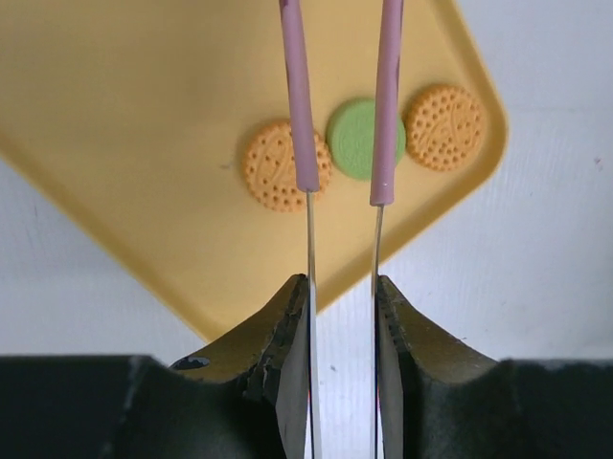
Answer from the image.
[request] If this picture were projected onto a screen, which side would the yellow-orange rectangular plastic tray near (x=80, y=115) be on for the audience in front: left or right?
[reply] left
[request] For someone standing behind the camera and looking the same way, is the yellow-orange rectangular plastic tray near (x=80, y=115) to their right or left?
[reply] left
